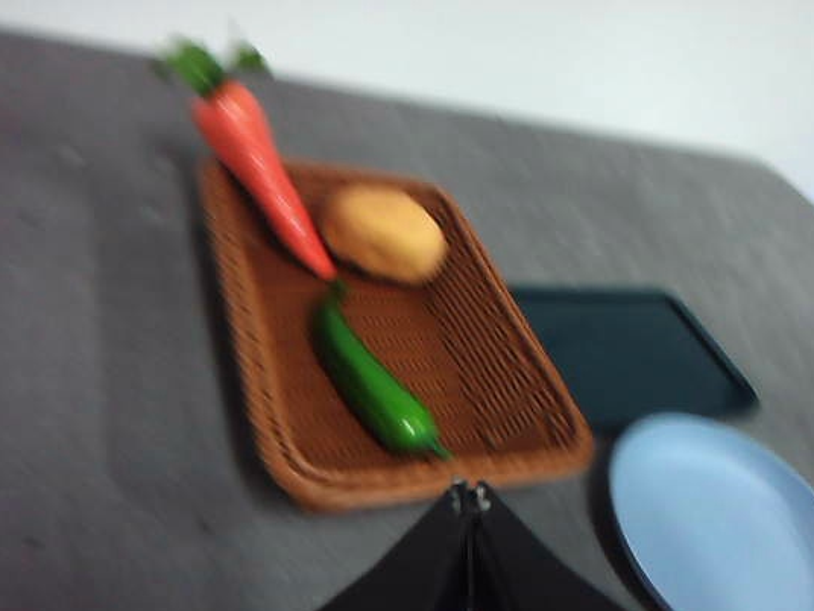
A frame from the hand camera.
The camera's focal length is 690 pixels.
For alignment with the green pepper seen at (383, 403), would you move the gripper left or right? left
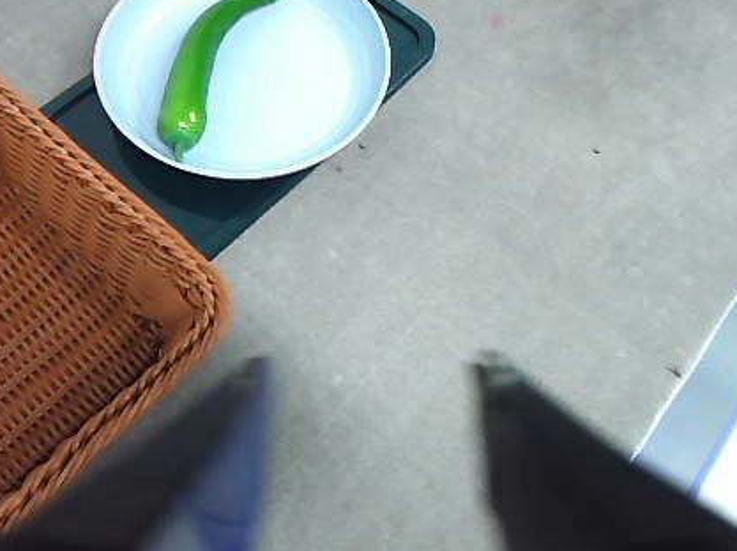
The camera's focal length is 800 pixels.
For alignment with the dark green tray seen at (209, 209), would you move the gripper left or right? left
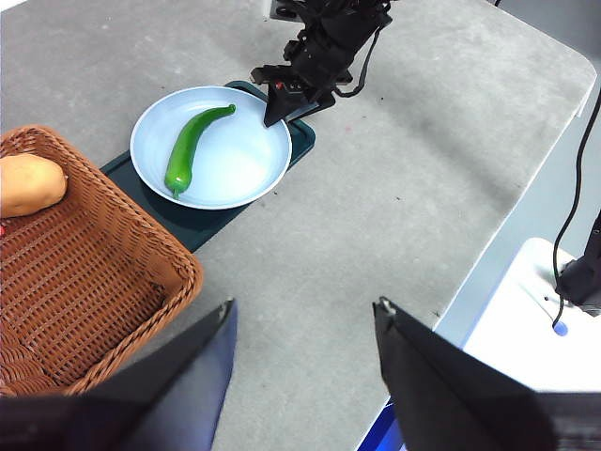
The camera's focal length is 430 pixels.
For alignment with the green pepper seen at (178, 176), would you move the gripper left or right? left
